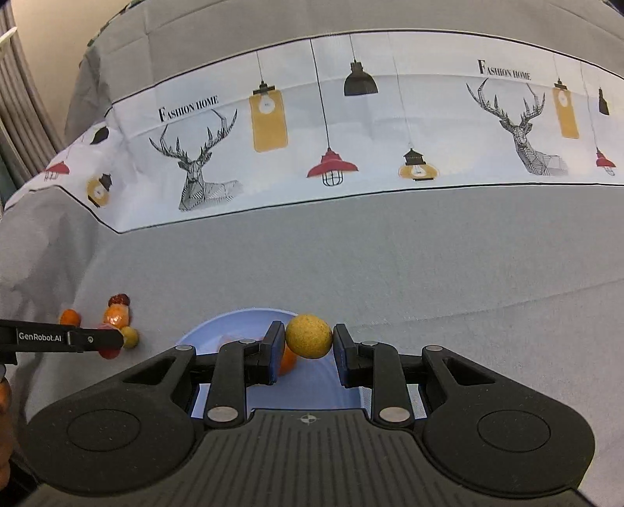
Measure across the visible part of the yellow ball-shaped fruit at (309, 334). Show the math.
Actual size ~ 2.2 cm
Endpoints: (309, 314), (309, 358)
Apparent size = 358 - 314 = 44 px
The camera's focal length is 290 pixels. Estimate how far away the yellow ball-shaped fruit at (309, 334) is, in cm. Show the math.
Distance = focal length * actual size / apparent size = 290 * 2.2 / 44 = 14.5 cm
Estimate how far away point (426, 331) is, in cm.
25.7
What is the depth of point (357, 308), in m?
0.292
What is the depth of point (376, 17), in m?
0.367
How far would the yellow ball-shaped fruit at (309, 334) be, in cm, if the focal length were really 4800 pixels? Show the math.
Distance = focal length * actual size / apparent size = 4800 * 2.2 / 44 = 240.0 cm
